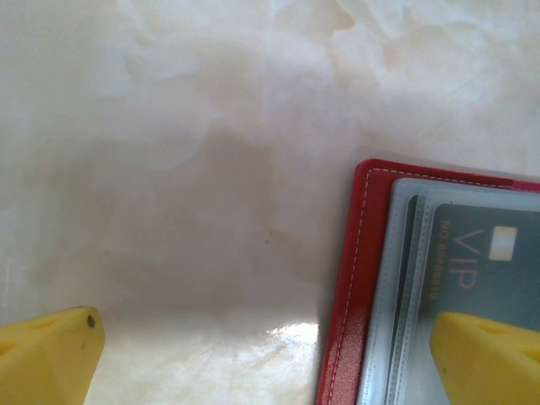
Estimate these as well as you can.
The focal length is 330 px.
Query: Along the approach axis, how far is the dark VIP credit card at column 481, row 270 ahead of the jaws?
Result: 0.6 inches
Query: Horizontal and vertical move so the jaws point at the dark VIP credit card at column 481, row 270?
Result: right by 2.7 inches, up by 0.3 inches
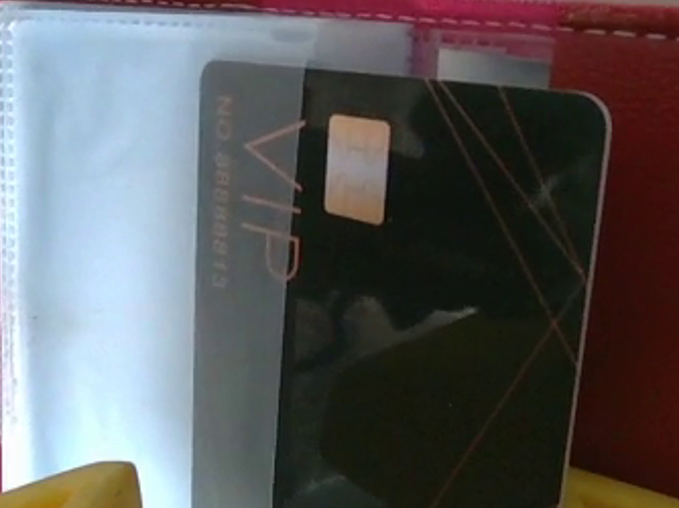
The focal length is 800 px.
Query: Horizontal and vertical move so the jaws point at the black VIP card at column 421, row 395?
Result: right by 0.4 inches, up by 0.7 inches
